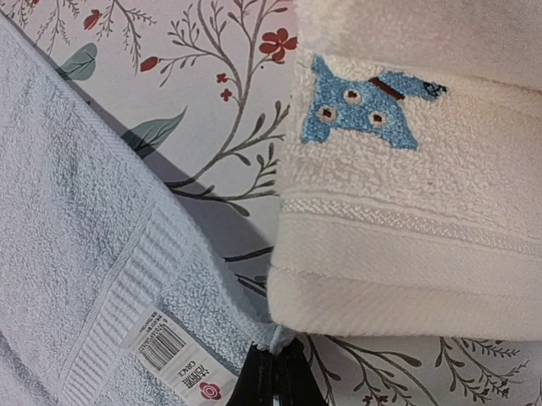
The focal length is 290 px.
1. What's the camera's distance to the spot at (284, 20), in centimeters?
8.9
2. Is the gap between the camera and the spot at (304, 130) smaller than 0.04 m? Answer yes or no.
no
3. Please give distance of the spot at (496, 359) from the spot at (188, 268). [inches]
5.1
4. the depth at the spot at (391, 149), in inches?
2.7
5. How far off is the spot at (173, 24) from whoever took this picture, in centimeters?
9.5
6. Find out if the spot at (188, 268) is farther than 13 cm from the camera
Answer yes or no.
no
